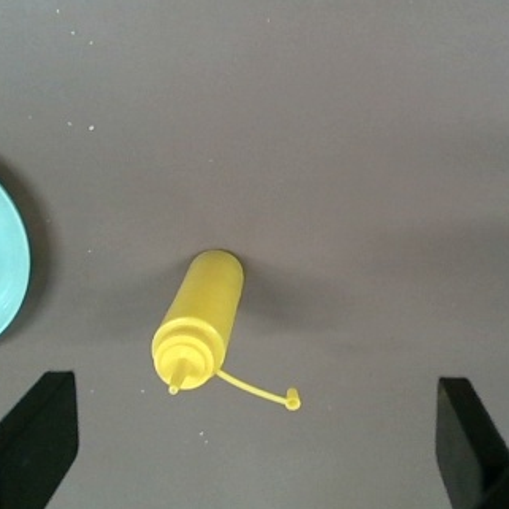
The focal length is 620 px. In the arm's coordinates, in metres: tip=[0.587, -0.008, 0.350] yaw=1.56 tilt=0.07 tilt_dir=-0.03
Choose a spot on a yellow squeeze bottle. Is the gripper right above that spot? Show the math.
Yellow squeeze bottle: at (192, 336)
Spot straight below the gripper: (287, 159)
Gap right in the image ~ -0.058 m
Gap up in the image ~ -0.088 m
Image right, in the arm's axes = (cos(yaw), sin(yaw)) = (cos(1.56), sin(1.56)) = (0.011, 1.000)
Image up, in the arm's axes = (-sin(yaw), cos(yaw)) = (-1.000, 0.011)
Move = gap right * image right + gap up * image up = -0.058 * (0.011, 1.000) + (-0.088) * (-1.000, 0.011) = (0.087, -0.059) m
New position = tip + move = (0.587, -0.008) + (0.087, -0.059) = (0.674, -0.067) m
Length of the move = sqrt(0.087**2 + (-0.059)**2) = 0.105 m
Lined up (within 0.02 m)? 0.105 >= 0.02, so no
